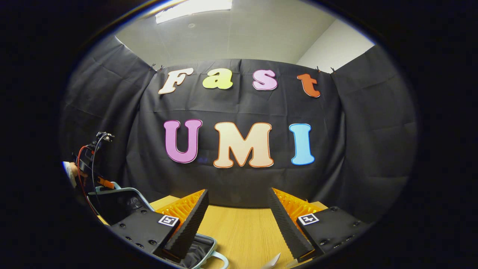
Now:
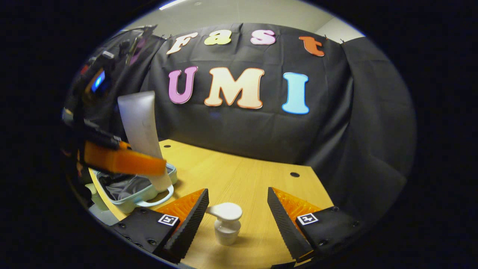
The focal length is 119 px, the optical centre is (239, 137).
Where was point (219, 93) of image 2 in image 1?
[229, 153]
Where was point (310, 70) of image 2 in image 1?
[311, 116]
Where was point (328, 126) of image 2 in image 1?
[329, 166]
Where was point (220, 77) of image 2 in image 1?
[227, 134]
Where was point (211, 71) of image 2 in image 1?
[216, 126]
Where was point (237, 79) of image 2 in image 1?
[246, 137]
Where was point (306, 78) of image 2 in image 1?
[309, 127]
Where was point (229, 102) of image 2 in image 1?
[241, 163]
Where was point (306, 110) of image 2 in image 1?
[312, 159]
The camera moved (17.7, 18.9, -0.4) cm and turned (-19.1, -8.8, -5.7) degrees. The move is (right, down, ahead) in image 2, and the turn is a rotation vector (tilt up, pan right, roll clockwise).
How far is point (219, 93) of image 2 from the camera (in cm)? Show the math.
Match in image 1: (229, 153)
Lens distortion: too large to triangulate
Depth ≈ 72.2 cm
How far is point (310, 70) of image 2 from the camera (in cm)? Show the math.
Match in image 1: (311, 116)
Lens distortion: too large to triangulate
Depth ≈ 58.8 cm
